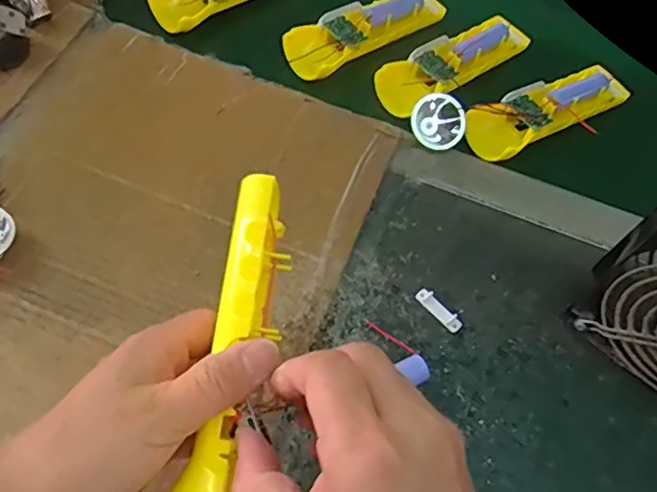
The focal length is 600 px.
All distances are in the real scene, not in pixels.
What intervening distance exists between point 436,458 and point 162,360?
122 mm

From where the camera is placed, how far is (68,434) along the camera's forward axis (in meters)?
0.222

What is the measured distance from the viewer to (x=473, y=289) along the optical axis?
0.414 m

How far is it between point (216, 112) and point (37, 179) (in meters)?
0.135

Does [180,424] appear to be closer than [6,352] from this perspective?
Yes

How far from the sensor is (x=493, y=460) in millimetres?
364

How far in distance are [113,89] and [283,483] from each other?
13.47 inches

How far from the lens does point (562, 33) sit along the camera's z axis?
1.954 feet

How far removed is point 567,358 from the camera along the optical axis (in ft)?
1.297

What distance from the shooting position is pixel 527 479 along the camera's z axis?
0.360m

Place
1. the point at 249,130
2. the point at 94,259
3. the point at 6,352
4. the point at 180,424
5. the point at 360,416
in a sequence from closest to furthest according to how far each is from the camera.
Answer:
the point at 360,416 → the point at 180,424 → the point at 6,352 → the point at 94,259 → the point at 249,130

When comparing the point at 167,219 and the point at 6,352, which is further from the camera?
the point at 167,219

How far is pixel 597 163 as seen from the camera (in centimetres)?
59.0

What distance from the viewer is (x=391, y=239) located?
42.8cm

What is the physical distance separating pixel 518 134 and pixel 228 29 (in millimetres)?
304

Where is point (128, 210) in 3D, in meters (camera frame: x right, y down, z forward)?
(-0.139, -0.024, 0.415)

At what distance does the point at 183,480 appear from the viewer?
24.3cm

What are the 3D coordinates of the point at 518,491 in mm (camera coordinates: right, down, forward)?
(113, 146, 356)

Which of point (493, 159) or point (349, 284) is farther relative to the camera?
point (493, 159)

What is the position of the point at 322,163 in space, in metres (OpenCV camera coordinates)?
(-0.004, -0.061, 0.441)

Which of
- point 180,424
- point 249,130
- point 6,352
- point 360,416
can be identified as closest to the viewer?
point 360,416

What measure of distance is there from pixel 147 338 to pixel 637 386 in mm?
311

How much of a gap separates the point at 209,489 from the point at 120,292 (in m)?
0.184
